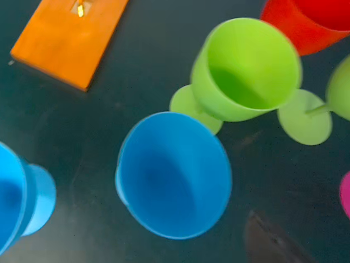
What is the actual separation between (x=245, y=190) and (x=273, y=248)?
331 millimetres

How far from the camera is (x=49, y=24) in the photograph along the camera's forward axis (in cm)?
37.3

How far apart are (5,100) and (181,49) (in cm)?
27.0

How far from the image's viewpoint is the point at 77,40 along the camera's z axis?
38.0 cm

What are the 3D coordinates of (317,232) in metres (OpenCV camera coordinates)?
(0.169, 0.111, 0.430)

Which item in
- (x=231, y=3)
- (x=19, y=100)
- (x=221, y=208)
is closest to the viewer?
(x=221, y=208)

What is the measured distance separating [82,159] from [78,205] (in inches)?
2.09

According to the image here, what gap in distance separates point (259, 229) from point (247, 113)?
173 mm

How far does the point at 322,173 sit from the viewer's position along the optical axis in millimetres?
449

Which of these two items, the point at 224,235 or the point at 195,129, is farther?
the point at 224,235

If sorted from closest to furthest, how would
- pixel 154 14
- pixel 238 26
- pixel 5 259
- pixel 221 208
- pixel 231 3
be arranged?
pixel 221 208
pixel 238 26
pixel 5 259
pixel 154 14
pixel 231 3

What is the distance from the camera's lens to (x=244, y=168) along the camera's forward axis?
0.42m

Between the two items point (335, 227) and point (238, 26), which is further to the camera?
point (335, 227)

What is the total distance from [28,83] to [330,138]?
438mm

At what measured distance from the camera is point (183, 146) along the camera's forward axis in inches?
10.82

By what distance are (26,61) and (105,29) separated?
0.406 feet

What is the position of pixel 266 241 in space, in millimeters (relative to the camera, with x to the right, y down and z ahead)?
(25, 29, 99)

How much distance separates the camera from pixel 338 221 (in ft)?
1.44

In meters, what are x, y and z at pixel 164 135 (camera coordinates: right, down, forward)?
(-0.011, 0.002, 0.267)

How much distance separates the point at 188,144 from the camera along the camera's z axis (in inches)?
10.52

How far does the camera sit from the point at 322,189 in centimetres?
44.5

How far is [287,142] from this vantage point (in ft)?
1.47

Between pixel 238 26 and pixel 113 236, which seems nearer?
pixel 238 26
